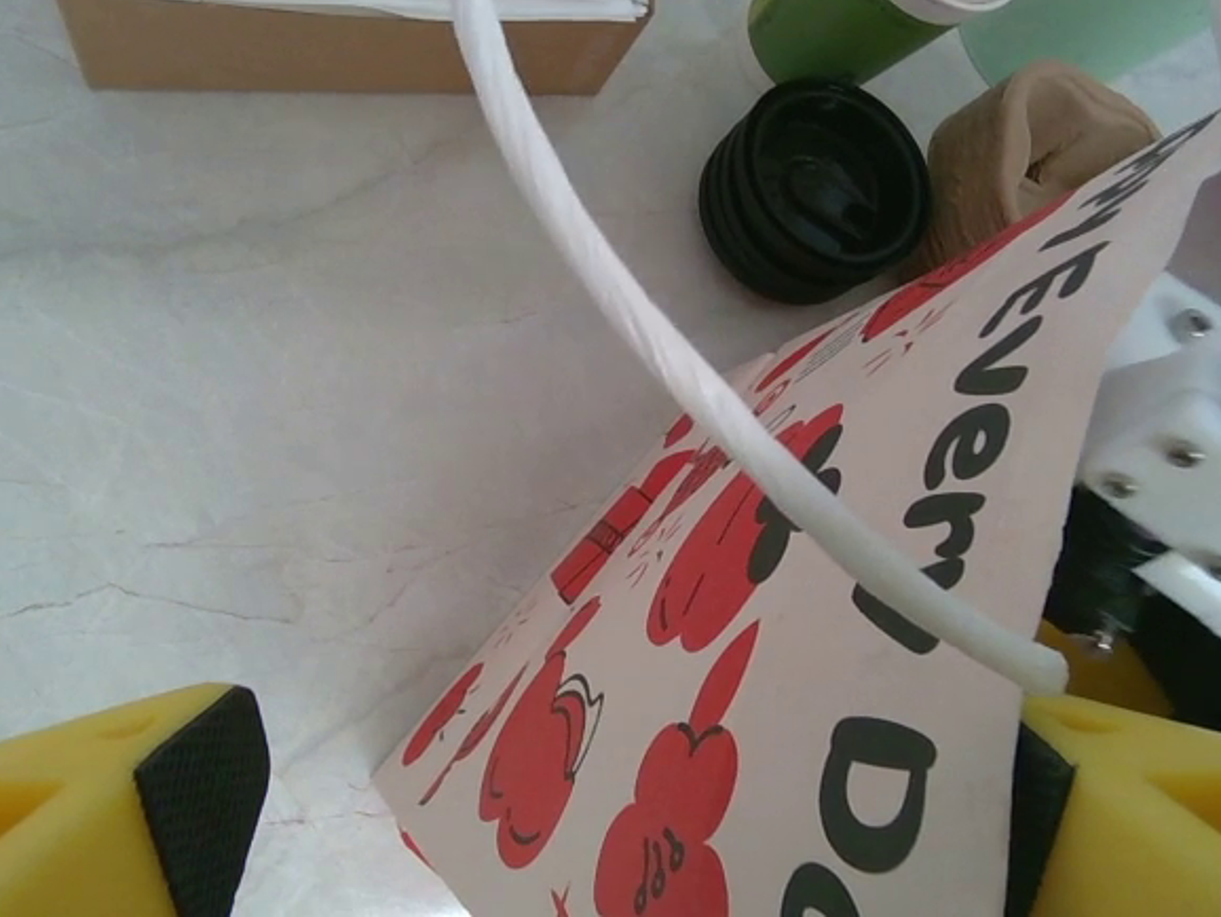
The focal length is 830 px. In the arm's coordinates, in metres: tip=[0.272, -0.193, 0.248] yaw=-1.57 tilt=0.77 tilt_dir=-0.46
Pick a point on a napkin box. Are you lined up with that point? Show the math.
Napkin box: at (134, 41)
Going straight down, the gripper lands at: (346, 640)
Gap right in the picture ≈ -0.085 m
Gap up in the picture ≈ 0.196 m
Picture right, in the arm's axes = (cos(yaw), sin(yaw)) = (cos(-1.57), sin(-1.57)) = (0.001, -1.000)
Picture up, in the arm's axes = (-sin(yaw), cos(yaw)) = (1.000, 0.001)
Move = gap right * picture right + gap up * picture up = -0.085 * (0.001, -1.000) + 0.196 * (1.000, 0.001) = (0.196, 0.085) m
Goal = tip + move = (0.272, -0.193) + (0.196, 0.085) = (0.468, -0.108) m
Distance to move = sqrt(0.196^2 + 0.085^2) = 0.214 m
Lined up (within 0.02 m)? 0.214 >= 0.02, so no
